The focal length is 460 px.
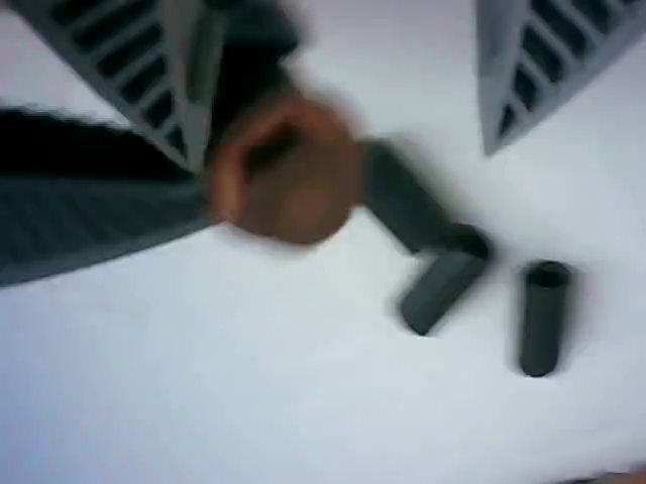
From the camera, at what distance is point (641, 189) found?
348 millimetres

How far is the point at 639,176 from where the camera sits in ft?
1.142

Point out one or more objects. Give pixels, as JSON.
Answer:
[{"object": "copper bolt", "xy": [288, 177]}]

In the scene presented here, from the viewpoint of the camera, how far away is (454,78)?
357 millimetres

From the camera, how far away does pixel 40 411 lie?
0.744 feet

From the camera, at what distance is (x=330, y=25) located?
365 millimetres

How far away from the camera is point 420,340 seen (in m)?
0.277

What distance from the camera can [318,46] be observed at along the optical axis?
1.184 ft
